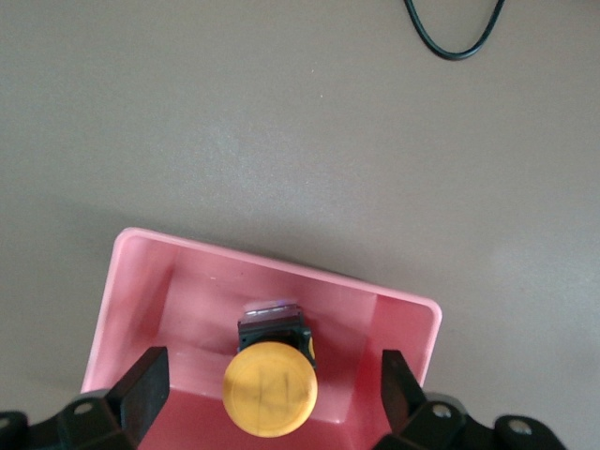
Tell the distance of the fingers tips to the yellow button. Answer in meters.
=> about 0.020 m
